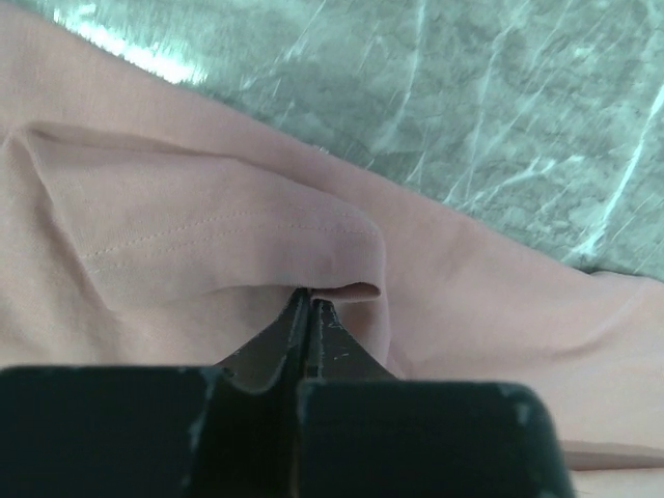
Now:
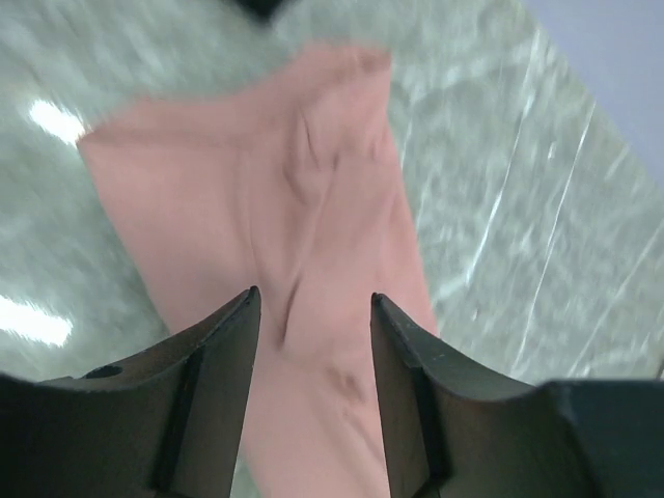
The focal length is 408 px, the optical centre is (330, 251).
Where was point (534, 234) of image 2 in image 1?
out of view
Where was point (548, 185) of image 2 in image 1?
out of view
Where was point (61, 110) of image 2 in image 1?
out of view
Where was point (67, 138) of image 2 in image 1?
out of view
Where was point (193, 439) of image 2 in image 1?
on the gripper
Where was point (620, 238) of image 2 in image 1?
out of view
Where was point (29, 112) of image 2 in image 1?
out of view
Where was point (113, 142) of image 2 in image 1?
out of view
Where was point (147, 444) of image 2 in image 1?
on the gripper
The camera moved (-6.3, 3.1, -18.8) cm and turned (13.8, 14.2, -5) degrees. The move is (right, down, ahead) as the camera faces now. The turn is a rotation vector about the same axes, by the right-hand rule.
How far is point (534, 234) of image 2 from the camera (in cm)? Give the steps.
In image 1: out of view, so can't triangulate
Estimated depth: about 44.6 cm
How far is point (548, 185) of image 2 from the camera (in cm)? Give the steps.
In image 1: out of view, so can't triangulate
Estimated depth: about 44.7 cm
